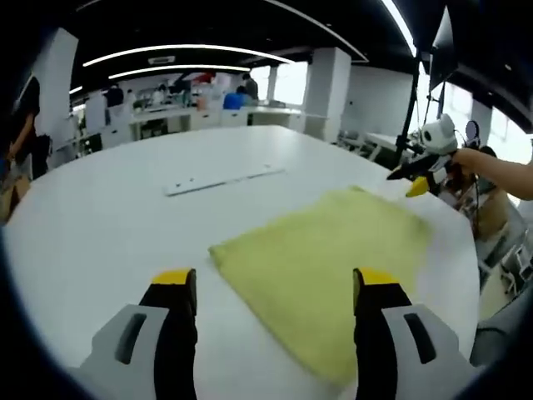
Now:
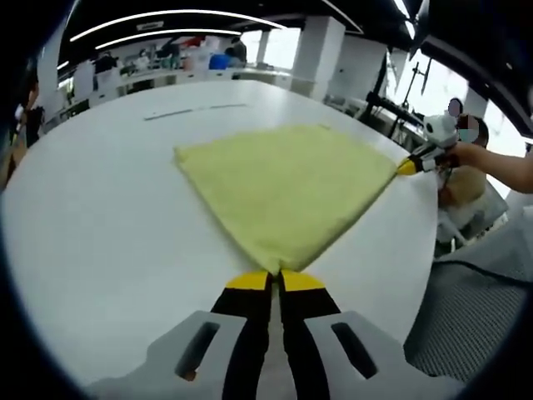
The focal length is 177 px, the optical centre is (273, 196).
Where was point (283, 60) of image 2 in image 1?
[293, 96]
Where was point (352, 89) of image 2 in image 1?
[365, 122]
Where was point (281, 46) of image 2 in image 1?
[289, 81]
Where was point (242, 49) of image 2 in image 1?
[253, 87]
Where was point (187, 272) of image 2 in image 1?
out of view
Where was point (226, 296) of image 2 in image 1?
on the gripper
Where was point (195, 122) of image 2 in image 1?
[236, 212]
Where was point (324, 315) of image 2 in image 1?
on the gripper
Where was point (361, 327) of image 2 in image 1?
on the gripper
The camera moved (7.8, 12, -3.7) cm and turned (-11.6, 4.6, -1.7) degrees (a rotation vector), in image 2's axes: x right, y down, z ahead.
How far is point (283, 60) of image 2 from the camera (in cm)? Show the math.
In image 1: (293, 96)
Lens distortion: too large to triangulate
Depth by eye: about 423.0 cm
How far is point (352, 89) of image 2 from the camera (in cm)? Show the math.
In image 1: (365, 122)
Lens distortion: too large to triangulate
Depth by eye: about 371.2 cm
